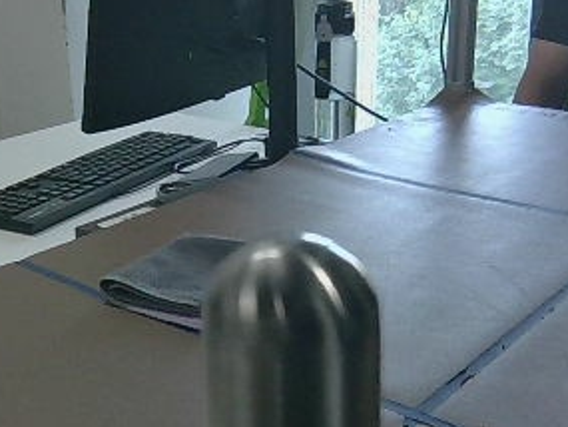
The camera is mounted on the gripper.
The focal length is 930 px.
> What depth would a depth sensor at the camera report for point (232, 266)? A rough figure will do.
~0.10 meters
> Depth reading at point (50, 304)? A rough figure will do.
~0.71 meters
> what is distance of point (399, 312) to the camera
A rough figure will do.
~0.70 meters
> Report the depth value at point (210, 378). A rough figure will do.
~0.10 meters
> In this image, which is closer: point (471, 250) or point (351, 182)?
point (471, 250)
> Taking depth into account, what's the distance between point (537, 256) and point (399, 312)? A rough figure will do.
~0.17 meters
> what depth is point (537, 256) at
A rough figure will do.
~0.80 meters
